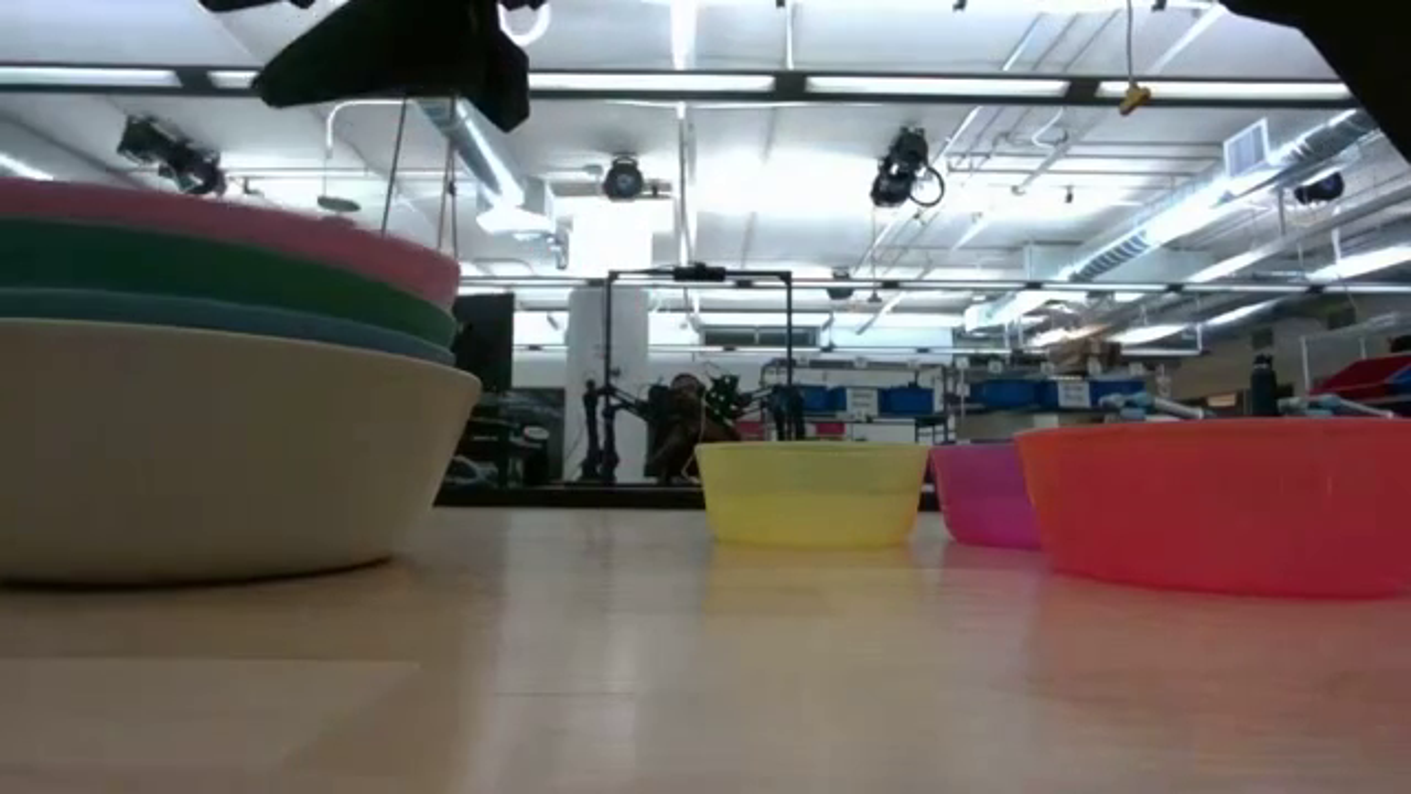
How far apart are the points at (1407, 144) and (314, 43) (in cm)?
50.0
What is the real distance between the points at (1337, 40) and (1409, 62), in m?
0.031
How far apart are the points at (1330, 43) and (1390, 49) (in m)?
0.024
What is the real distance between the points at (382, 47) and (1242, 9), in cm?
40.9
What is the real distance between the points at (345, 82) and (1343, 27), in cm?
44.7
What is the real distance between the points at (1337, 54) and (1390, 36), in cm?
2.1
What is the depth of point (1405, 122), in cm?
35.4
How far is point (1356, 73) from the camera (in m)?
0.354
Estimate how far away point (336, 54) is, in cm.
25.1
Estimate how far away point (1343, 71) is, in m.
0.358
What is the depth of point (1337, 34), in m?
0.349
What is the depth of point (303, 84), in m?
0.244
